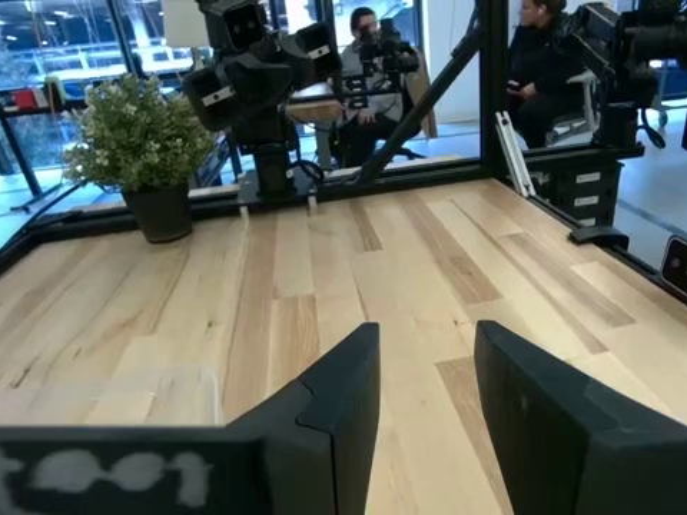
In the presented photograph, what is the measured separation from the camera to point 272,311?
46.8 centimetres

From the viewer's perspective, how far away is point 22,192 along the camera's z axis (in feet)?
14.887

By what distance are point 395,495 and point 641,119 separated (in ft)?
2.700

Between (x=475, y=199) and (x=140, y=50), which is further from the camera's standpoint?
(x=140, y=50)

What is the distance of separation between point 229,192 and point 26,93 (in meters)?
4.245

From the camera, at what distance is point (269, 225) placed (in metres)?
0.697

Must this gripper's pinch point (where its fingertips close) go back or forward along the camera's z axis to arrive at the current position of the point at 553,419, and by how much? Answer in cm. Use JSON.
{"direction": "back", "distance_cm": 4.3}

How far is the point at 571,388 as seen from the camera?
6.8 cm

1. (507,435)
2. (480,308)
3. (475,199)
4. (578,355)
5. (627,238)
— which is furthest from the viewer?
(475,199)

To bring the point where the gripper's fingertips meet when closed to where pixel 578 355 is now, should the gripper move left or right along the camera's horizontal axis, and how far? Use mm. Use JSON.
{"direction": "right", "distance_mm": 161}

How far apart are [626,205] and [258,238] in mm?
3153

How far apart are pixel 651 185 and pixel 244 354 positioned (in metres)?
3.778

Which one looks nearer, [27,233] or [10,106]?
[27,233]

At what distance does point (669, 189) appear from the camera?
3.156 meters

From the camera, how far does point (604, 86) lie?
29.89 inches

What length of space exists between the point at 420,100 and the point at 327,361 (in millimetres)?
728

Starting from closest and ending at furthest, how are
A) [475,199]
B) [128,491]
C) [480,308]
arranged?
[128,491], [480,308], [475,199]

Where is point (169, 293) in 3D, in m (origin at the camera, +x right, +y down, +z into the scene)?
(-0.192, 0.041, 0.537)

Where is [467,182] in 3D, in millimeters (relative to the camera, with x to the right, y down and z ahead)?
(212, -128, 775)

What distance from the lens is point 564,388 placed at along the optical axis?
0.224ft

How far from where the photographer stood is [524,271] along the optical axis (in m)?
0.472

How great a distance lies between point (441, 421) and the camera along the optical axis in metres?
0.304

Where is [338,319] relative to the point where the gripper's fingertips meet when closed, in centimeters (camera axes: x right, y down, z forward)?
(-2.5, 3.8, 32.9)

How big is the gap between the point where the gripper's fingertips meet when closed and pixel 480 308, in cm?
33.0

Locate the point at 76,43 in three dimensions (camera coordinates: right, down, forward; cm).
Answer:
(-214.0, -172.7, 396.0)

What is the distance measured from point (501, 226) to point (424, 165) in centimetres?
27.6
